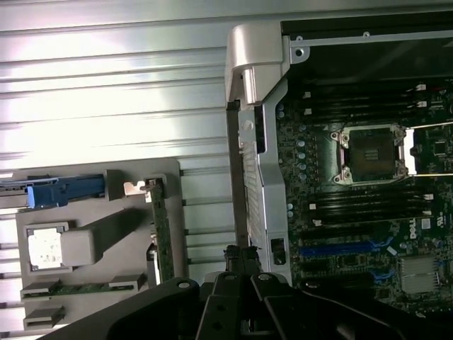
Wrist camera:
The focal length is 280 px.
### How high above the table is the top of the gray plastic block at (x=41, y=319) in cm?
3.7 centimeters

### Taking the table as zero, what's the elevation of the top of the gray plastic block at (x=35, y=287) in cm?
3.6 centimeters

